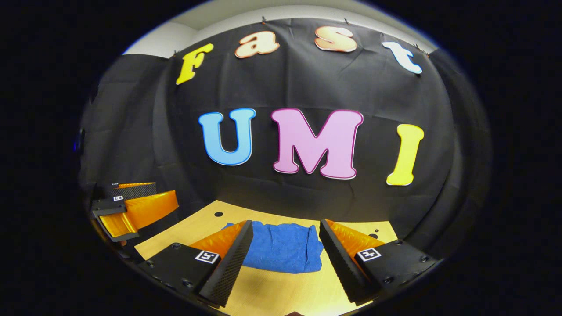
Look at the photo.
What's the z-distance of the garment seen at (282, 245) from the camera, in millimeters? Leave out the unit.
498

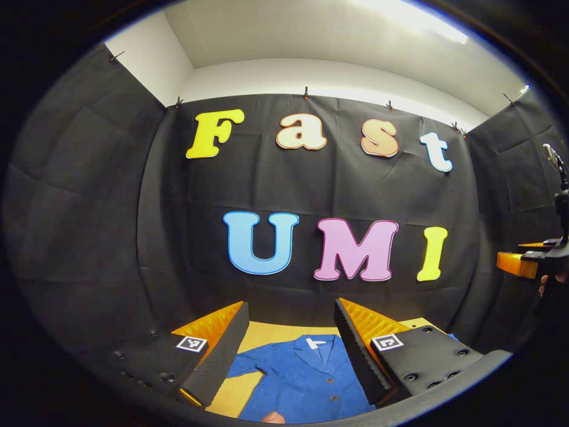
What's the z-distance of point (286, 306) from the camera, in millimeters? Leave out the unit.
810

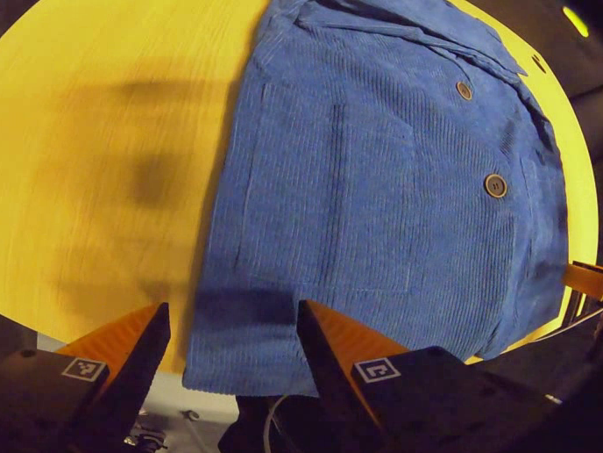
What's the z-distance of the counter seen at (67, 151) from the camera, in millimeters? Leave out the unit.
135

